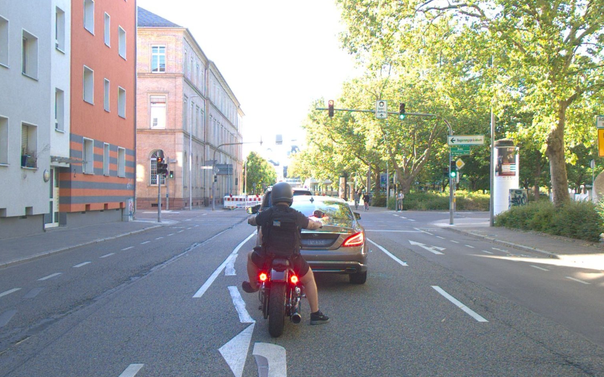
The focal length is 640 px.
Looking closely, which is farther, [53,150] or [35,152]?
[53,150]

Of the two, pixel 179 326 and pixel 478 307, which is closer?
pixel 179 326

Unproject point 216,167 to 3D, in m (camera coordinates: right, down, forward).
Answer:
(-8.87, -2.10, 66.84)

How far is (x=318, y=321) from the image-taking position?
290 inches

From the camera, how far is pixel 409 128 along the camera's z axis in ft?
172

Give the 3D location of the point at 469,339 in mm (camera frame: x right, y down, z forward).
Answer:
(1799, 1543, 6886)

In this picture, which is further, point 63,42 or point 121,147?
point 121,147

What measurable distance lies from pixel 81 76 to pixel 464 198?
3746 cm

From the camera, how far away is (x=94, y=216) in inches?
1079

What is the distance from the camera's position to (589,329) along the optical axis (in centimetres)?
750

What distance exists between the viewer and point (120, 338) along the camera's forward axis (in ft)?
22.6

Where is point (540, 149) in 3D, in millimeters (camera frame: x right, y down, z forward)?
(10734, -1677, 28799)

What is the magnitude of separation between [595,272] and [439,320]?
22.9 ft

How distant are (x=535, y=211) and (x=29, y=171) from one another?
1814 cm

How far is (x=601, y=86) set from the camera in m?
23.2

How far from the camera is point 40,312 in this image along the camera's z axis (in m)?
8.56

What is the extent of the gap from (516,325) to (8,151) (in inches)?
634

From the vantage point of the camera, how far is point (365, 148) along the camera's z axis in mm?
72126

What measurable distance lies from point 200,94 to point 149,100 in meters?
9.21

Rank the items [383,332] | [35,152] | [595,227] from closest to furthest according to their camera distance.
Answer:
[383,332] → [595,227] → [35,152]

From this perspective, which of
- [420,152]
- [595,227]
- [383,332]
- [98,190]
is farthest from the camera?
[420,152]

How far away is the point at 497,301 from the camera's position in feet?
30.8

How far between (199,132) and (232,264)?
153 feet
